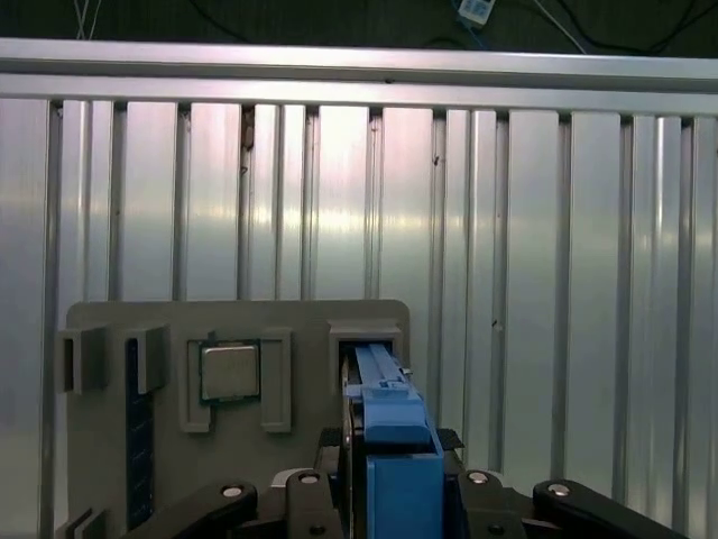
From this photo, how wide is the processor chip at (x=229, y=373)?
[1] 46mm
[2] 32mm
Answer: 2
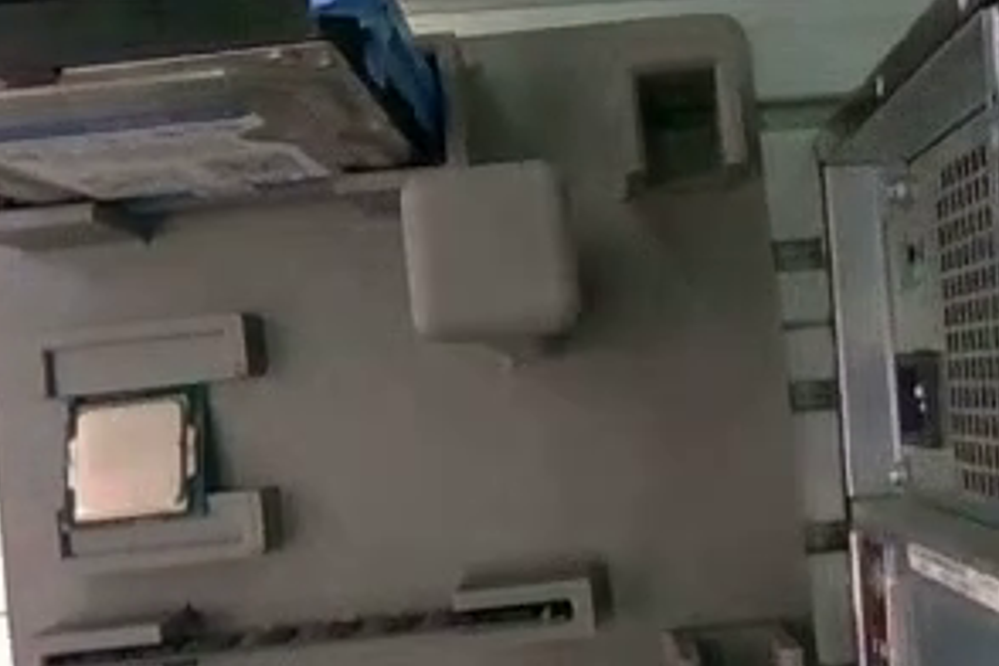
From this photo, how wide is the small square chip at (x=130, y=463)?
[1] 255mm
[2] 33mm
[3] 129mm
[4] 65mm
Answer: 2
